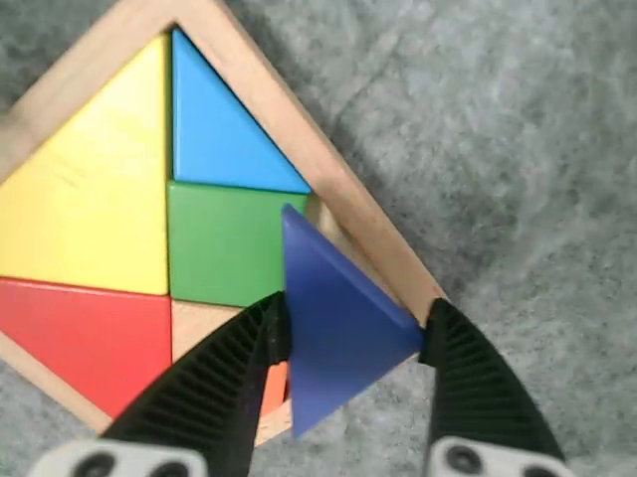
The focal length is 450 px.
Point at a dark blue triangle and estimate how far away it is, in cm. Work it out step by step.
Location: (338, 318)
Edges: (291, 320), (411, 315)
Size in pixels = sqrt((411 - 291)^2 + (320 - 315)^2) = 120 px
Real size: about 3.2 cm
Distance from the camera = focal length * real size / size in pixels = 450 * 3.2 / 120 = 12.0 cm
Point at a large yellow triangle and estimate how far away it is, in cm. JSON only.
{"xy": [91, 199], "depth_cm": 11.9}
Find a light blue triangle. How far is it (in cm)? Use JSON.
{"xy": [220, 119], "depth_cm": 10.8}
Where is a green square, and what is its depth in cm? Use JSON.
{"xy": [224, 243], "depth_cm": 12.1}
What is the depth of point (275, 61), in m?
0.112
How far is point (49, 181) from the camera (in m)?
0.117
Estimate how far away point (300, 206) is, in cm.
11.7
